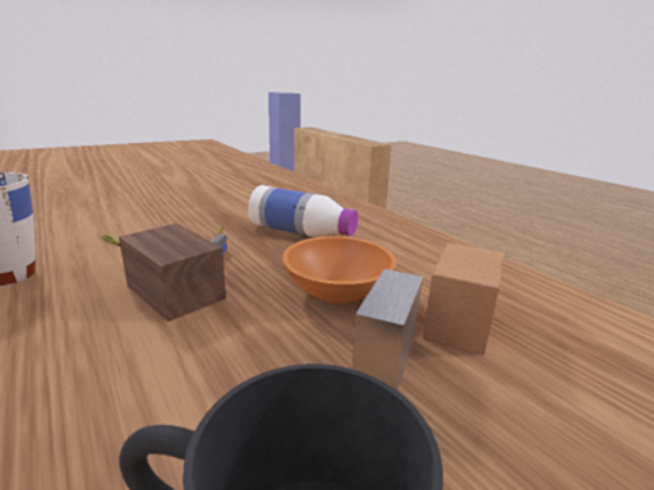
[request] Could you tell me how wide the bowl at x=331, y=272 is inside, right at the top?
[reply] About 8.9 cm.
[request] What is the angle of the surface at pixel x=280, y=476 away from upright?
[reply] About 9°.
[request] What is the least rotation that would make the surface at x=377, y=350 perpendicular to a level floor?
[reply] About 0°.
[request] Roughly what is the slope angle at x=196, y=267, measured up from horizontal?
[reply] About 90°.
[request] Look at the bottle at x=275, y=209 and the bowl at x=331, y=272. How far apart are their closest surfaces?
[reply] About 5.7 cm.
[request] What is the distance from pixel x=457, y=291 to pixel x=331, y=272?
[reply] About 13.4 cm.
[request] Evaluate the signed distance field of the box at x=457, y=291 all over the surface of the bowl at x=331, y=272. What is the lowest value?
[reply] About 3.4 cm.
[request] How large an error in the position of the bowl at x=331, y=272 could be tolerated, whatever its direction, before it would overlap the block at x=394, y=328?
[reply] About 1.6 cm.
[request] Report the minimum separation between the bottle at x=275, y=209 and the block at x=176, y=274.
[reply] About 12.1 cm.
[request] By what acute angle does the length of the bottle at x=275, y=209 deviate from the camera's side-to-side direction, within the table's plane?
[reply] About 26°.
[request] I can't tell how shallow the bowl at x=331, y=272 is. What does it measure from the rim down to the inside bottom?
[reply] About 3.1 cm.
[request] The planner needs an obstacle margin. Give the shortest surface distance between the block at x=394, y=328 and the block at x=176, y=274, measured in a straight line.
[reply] About 13.2 cm.
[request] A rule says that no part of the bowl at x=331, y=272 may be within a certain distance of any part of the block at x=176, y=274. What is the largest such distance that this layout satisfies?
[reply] About 4.8 cm.
